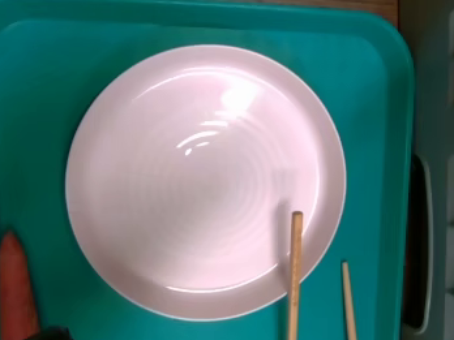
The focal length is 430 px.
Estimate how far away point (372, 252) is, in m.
0.354
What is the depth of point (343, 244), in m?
0.344
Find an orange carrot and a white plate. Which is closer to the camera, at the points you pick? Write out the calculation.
Orange carrot: at (18, 309), depth ≈ 26.5 cm
White plate: at (206, 154), depth ≈ 29.6 cm
Comparison: 26.5 < 29.6
Closer: orange carrot
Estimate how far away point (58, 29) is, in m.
0.258
